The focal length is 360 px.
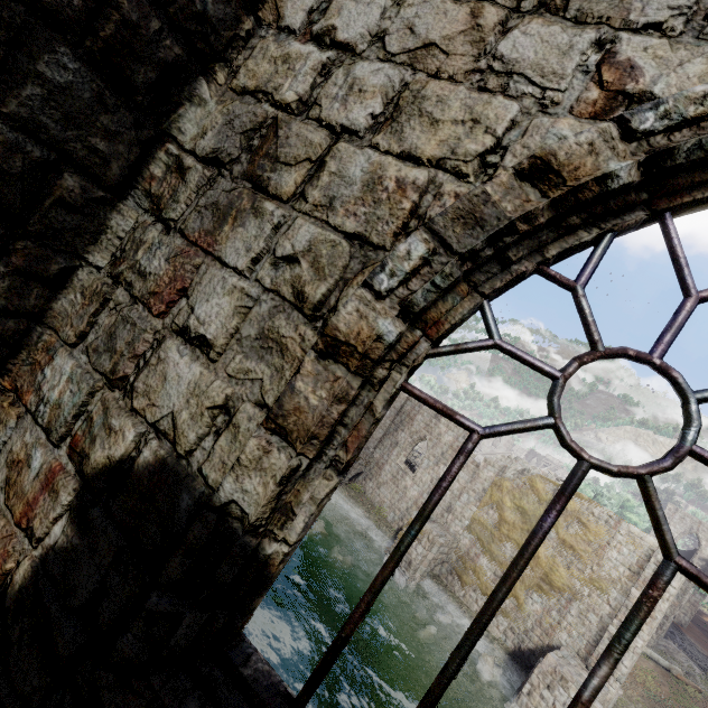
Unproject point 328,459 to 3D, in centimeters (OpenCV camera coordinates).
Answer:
(-11, 45, 151)

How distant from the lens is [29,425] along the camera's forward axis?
6.28 ft

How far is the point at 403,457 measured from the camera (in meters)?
29.9

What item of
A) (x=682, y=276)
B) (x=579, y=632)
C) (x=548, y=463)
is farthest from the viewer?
(x=548, y=463)

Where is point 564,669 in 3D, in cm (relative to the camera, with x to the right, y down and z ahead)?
(914, 1373, 1561)

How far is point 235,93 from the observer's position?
1.97 m

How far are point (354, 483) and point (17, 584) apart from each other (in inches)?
1248

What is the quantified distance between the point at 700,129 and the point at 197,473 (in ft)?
7.55

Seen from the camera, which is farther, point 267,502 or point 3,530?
point 3,530

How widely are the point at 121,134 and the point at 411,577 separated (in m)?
25.2

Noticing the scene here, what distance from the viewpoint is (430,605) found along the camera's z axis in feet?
69.3

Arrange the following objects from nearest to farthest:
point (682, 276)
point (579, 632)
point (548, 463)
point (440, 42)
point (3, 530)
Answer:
point (682, 276) < point (440, 42) < point (3, 530) < point (579, 632) < point (548, 463)

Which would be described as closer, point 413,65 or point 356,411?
point 356,411

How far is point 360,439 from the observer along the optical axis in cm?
154

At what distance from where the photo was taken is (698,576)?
116 centimetres

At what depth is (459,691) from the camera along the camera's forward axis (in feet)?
53.3

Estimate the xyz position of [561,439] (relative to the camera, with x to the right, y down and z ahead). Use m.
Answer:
(0.79, 0.33, 1.36)

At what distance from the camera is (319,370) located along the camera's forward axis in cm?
143

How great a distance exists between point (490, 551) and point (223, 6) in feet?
87.8

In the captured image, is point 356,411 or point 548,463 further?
point 548,463

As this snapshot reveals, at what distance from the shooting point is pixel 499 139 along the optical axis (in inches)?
57.5

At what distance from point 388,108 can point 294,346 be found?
1.19 m

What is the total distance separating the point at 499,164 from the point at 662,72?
639 mm
